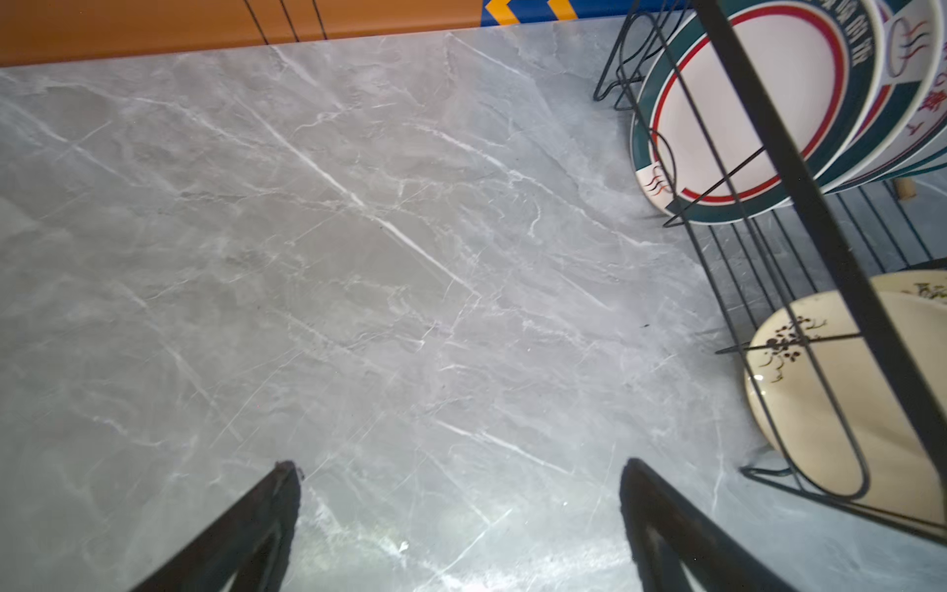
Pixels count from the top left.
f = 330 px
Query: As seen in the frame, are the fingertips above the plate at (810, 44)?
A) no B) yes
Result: A) no
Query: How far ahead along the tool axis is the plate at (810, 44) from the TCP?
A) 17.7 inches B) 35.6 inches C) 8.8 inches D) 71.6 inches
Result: C) 8.8 inches
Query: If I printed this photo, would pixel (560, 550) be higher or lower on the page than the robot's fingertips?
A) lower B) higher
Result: A) lower
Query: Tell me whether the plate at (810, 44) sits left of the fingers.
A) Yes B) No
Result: B) No
